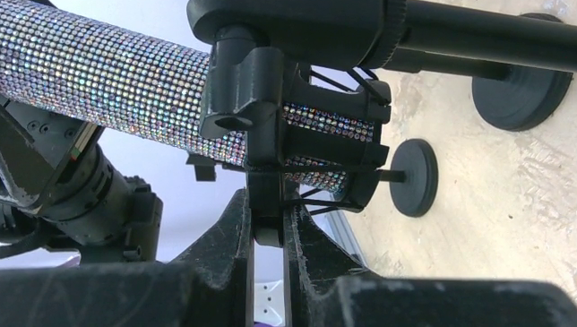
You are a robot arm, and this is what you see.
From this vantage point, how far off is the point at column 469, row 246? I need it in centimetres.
43.8 centimetres
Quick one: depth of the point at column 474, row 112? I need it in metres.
0.443 metres
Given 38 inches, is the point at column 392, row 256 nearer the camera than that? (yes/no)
yes
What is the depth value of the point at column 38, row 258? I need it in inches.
29.6 inches
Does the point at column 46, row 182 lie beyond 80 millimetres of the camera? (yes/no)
yes
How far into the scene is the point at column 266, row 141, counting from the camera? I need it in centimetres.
11.3 centimetres
